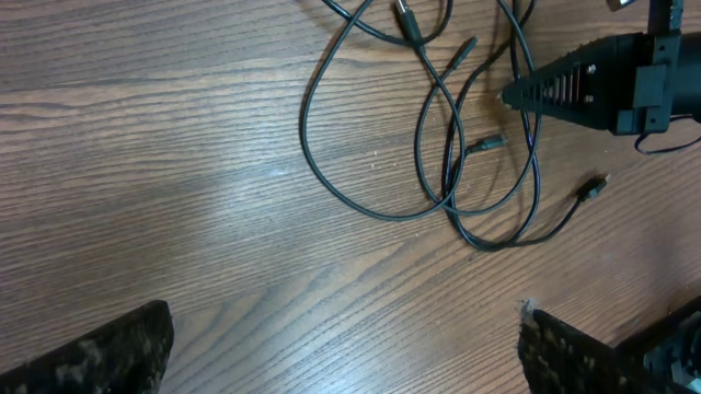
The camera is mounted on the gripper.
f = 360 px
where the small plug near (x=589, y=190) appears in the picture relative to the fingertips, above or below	Above.
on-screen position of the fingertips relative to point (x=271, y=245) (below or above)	Below.
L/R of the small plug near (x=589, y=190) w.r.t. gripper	Right.
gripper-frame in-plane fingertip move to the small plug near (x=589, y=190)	Right by 255 millimeters, then down by 88 millimeters.
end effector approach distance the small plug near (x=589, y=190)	273 millimeters.
